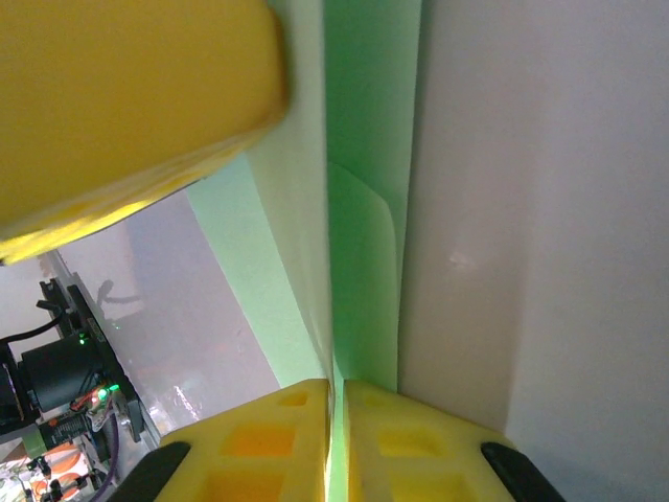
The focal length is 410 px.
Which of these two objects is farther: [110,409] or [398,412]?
[110,409]

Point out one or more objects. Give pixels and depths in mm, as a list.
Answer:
- paper [366, 158]: 69 mm

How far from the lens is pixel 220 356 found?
15.8 cm

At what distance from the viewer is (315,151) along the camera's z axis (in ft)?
0.24

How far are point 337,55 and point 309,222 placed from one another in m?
0.03

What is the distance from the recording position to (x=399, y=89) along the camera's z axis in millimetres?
62

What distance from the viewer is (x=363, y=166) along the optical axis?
0.07m

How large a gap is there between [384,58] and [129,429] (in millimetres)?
434

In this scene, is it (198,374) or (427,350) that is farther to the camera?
(198,374)

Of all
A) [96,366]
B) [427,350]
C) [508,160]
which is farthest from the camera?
[96,366]

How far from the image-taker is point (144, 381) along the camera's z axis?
0.30m

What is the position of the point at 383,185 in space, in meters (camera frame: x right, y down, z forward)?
(0.008, -0.011, 0.069)

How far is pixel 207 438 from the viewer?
65 mm

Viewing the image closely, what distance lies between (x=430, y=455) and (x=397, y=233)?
0.123ft

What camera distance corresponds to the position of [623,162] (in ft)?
0.14

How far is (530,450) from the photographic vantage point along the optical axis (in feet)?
0.21

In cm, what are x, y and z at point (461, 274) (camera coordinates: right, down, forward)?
(2.0, 0.4, 6.3)

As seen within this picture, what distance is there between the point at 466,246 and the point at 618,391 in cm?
2.6
